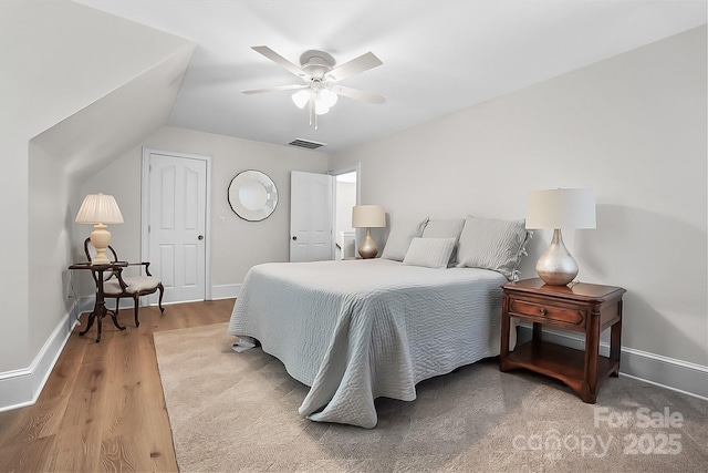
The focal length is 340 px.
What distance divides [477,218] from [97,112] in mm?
3085

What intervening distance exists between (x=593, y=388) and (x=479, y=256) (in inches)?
46.8

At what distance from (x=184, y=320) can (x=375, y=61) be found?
10.5 feet

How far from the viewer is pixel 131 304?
4.12m

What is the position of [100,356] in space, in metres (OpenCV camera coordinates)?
(-1.96, 0.92, 2.59)

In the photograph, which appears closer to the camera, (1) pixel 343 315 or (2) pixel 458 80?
(1) pixel 343 315

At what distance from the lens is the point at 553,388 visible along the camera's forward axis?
215 centimetres

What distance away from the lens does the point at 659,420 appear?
1.80 metres

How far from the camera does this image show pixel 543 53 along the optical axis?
2.40 metres

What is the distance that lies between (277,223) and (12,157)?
3.44m

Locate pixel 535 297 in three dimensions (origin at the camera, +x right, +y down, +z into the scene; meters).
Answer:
(1.19, 0.40, 2.21)

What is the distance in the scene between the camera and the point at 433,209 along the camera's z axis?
3.83 metres

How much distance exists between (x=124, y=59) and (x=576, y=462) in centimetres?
323

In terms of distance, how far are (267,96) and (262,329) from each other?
2.18 meters

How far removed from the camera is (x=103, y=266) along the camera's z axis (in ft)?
10.1

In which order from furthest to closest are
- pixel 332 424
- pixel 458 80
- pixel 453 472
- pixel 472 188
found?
1. pixel 472 188
2. pixel 458 80
3. pixel 332 424
4. pixel 453 472

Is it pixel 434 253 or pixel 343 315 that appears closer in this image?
pixel 343 315

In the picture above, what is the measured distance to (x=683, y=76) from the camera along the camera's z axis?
2150 mm

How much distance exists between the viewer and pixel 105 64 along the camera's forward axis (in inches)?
80.0

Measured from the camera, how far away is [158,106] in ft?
10.4

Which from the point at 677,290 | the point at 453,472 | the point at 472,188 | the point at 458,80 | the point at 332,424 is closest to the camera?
the point at 453,472

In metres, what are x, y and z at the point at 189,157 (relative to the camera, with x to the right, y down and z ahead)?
(-2.17, -1.04, 4.44)

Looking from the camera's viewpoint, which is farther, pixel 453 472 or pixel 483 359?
pixel 483 359
